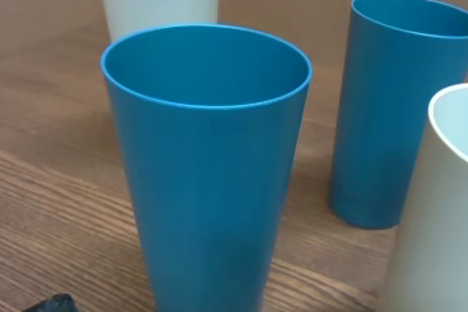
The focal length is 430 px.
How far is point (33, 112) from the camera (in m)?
0.441
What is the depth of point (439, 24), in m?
0.315
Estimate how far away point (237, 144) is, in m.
0.166
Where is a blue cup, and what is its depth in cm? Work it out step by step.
Location: (208, 81)
Opposite edges: (197, 24), (259, 309)
Size in the image = sqrt((259 - 197)**2 + (309 - 24)**2) = 292 px
Physical size ~ 16.7 cm
Depth = focal length * physical size / size in the image = 430 * 16.7 / 292 = 24.6 cm
